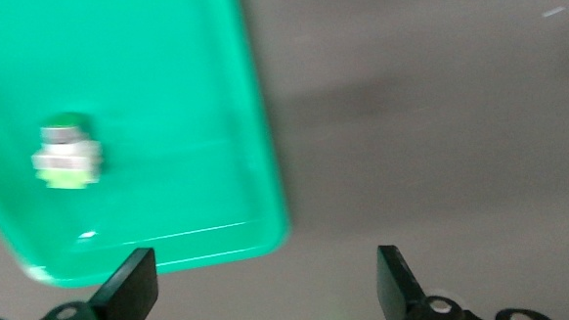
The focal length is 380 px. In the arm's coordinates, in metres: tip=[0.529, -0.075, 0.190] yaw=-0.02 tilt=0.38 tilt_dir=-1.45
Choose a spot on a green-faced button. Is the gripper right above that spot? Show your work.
Green-faced button: pixel (67, 156)
Spot straight below the gripper: (267, 100)
Gap right in the image ~ -0.172 m
Gap up in the image ~ -0.033 m
Image right, in the arm's axes = (cos(yaw), sin(yaw)) = (cos(-0.02), sin(-0.02)) = (1.000, -0.020)
Image up, in the arm's axes = (-sin(yaw), cos(yaw)) = (0.020, 1.000)
Move = gap right * image right + gap up * image up = -0.172 * (1.000, -0.020) + (-0.033) * (0.020, 1.000) = (-0.173, -0.030) m
New position = tip + move = (0.529, -0.075) + (-0.173, -0.030) = (0.356, -0.105) m
Length of the move = sqrt((-0.173)**2 + (-0.030)**2) = 0.176 m
Lined up (within 0.02 m)? 0.176 >= 0.02, so no
